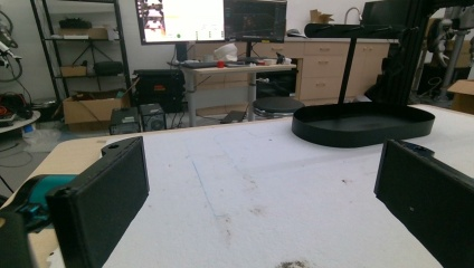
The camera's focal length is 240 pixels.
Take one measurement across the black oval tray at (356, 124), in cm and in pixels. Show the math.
True span ≈ 25.5 cm
Edge pixels: (292, 128), (432, 120)
Span in pixels = sqrt((432 - 292)^2 + (128 - 120)^2) = 140 px
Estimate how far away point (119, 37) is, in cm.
257.7
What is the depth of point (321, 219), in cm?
23.8
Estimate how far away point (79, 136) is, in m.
2.224
